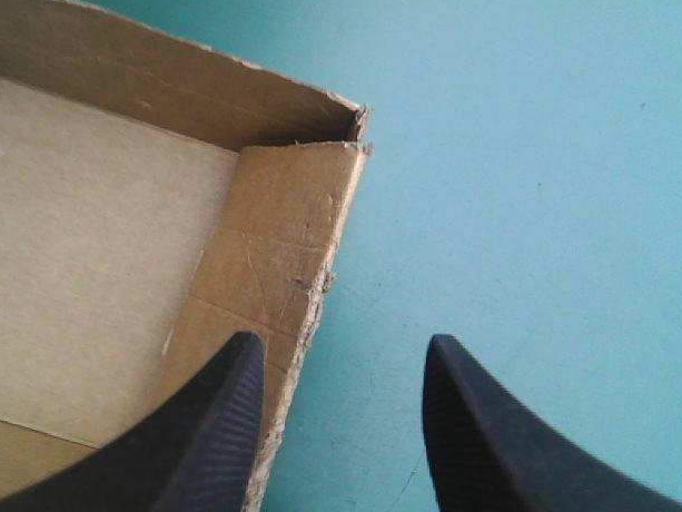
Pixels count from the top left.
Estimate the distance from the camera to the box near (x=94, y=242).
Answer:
Approx. 0.296 meters.
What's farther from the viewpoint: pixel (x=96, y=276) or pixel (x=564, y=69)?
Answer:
Pixel (x=564, y=69).
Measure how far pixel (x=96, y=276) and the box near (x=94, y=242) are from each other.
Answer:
Approx. 0.019 meters.
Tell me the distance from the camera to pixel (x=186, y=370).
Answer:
Approx. 0.269 meters.
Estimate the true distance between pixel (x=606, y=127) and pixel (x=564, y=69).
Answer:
Approx. 0.047 meters.
